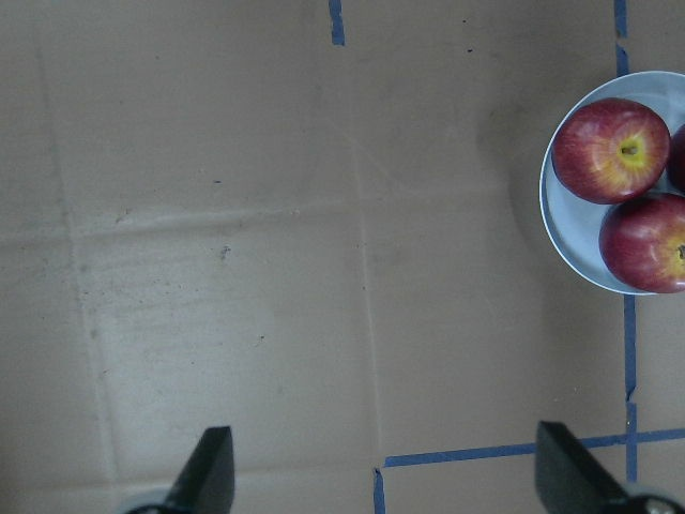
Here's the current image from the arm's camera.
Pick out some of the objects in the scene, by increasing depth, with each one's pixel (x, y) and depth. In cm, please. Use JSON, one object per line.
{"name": "red apple", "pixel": [613, 150], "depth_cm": 35.3}
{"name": "red apple", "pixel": [642, 239], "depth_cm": 37.1}
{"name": "light blue bowl", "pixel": [573, 224], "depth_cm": 42.1}

